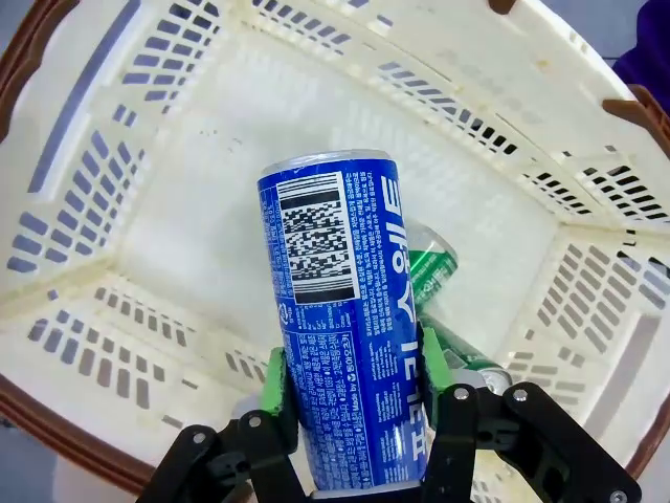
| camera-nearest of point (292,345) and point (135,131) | point (292,345) |
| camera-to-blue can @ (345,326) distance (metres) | 0.11 |
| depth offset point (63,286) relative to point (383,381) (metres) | 0.08 |
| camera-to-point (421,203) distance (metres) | 0.32 |
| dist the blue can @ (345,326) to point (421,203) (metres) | 0.23 |
